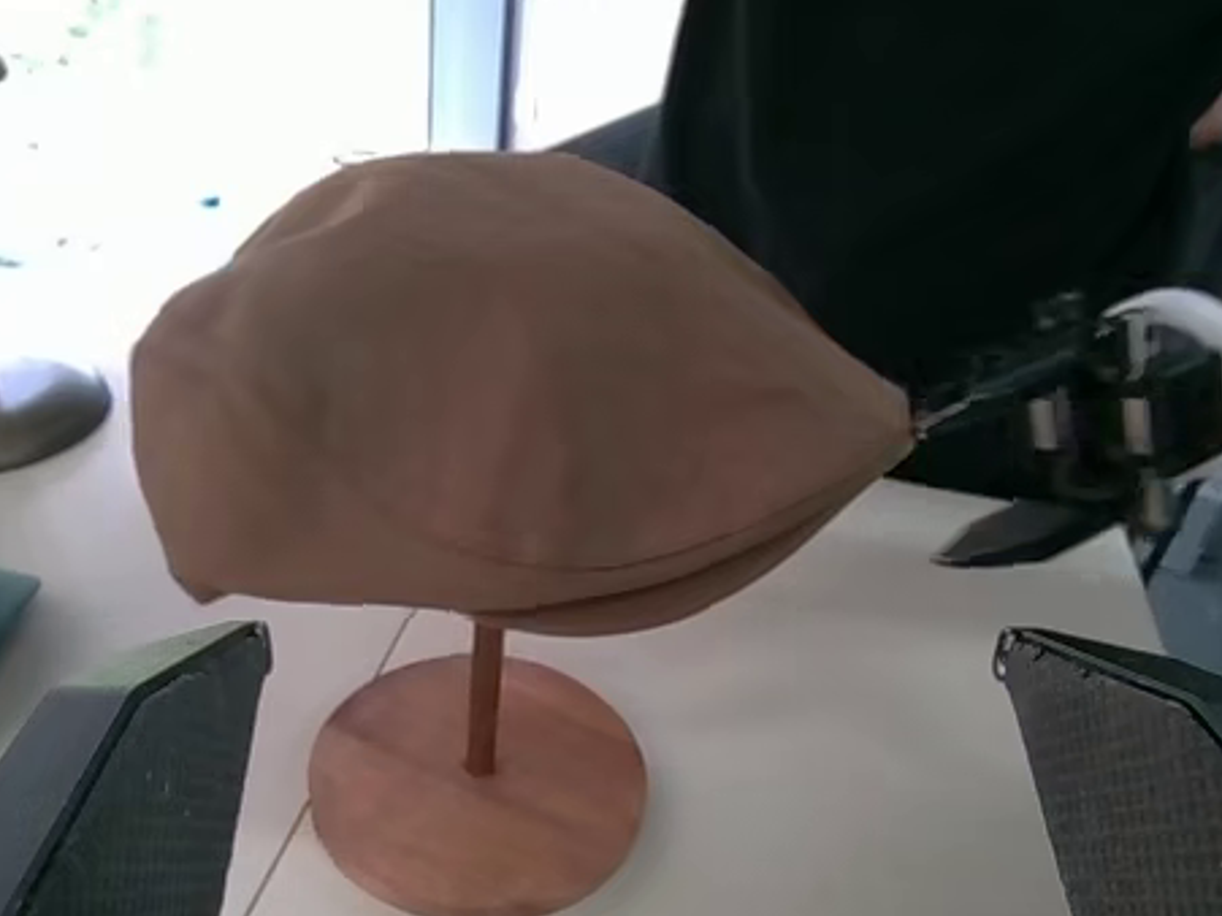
Q1. I'm curious how long the soft reddish-brown suede cap is. Reply in plain English.
A1. The longest measurement of the soft reddish-brown suede cap is around 21.1 cm.

Q2. In the actual world, the light brown wooden hat stand at (472, 779) is how far from the soft reddish-brown suede cap at (486, 386)? Reply in plain English.
A2. Straight-line distance, the light brown wooden hat stand at (472, 779) to the soft reddish-brown suede cap at (486, 386): 20.5 cm.

